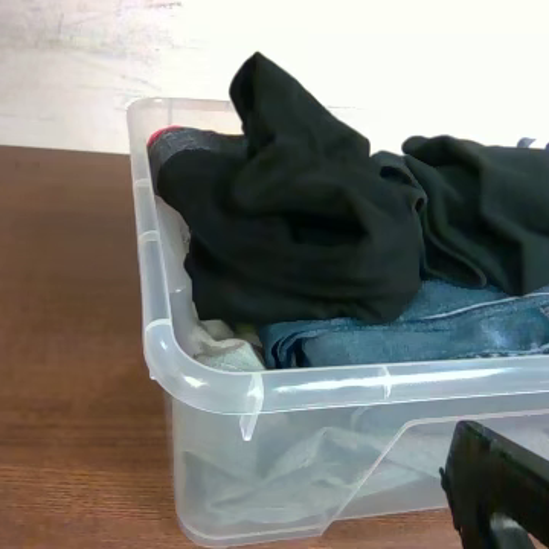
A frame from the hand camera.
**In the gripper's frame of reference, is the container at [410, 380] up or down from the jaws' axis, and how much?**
down: 2.8 centimetres

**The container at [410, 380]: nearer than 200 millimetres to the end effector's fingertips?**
yes

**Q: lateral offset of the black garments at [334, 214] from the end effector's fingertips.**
right: 5.5 centimetres

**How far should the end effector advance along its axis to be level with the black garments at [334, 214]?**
approximately 14.1 centimetres

